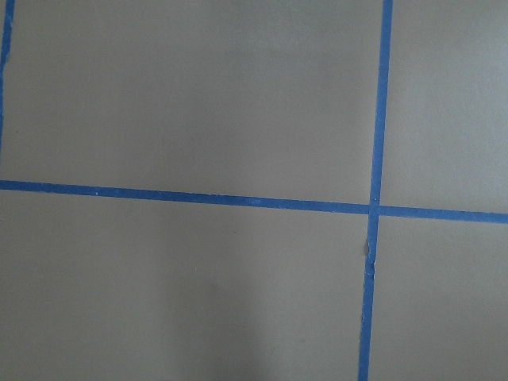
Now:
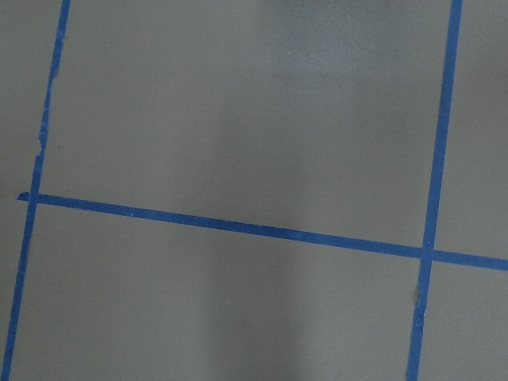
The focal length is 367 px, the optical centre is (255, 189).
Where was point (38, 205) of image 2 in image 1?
[1, 191]
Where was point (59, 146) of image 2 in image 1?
[16, 131]
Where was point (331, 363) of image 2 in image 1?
[295, 316]
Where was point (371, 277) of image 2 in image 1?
[325, 235]
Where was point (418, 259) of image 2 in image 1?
[367, 215]
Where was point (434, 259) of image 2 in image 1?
[380, 213]
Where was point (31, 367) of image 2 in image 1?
[6, 351]
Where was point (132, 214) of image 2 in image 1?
[96, 193]
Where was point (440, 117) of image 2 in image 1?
[380, 85]
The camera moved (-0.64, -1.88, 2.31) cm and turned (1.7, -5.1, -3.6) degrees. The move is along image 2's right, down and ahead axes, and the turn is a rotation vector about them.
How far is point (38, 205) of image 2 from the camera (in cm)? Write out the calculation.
Match in image 1: (1, 191)
Lens distortion: small
Corrected for the turn = (1, 191) rotated by (-1.7, 5.1, 3.6) degrees = (47, 187)
Parallax in y = 187 - 205 = -18 px
Pixels from centre = 187 - 189 = -2 px
Depth = (focal length * move down - pixels from centre * move ahead) / parallax = (367 * (-1.88) - (-2) * 2.31) / (-18) = (-689.96 - (-4.62)) / (-18) = -685.34 / (-18) = 38.1 cm
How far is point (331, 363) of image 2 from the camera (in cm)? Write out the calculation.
Match in image 1: (295, 316)
Lens distortion: small
Corrected for the turn = (295, 316) rotated by (-1.7, 5.1, 3.6) degrees = (320, 333)
Parallax in y = 333 - 363 = -30 px
Pixels from centre = 333 - 189 = 144 px
Depth = (focal length * move down - pixels from centre * move ahead) / parallax = (367 * (-1.88) - 144 * 2.31) / (-30) = (-689.96 - 332.64) / (-30) = -1022.6 / (-30) = 34.1 cm
